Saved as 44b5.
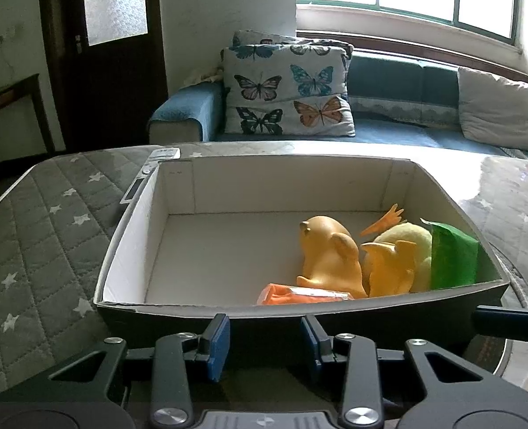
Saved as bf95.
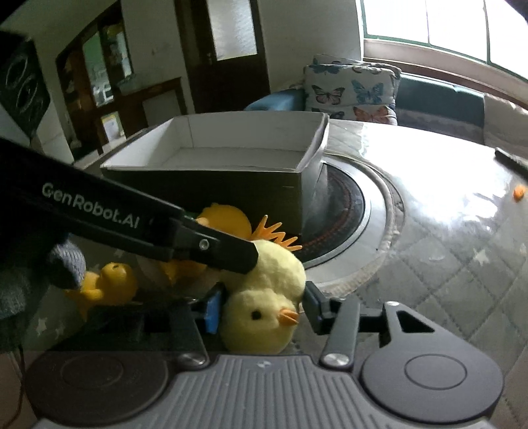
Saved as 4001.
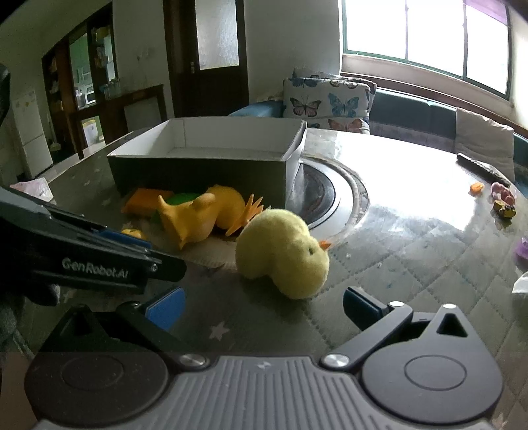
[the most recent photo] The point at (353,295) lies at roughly 116 mm from the camera.
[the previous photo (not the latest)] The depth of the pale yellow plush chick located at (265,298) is 120 mm.
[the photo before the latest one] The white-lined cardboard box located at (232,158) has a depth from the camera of 390 mm.
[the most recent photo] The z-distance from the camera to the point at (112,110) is 1752 mm.
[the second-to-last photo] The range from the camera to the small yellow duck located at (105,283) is 173 mm.
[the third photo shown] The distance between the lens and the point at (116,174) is 334 mm.
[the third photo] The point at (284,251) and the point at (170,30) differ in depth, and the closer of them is the point at (284,251).
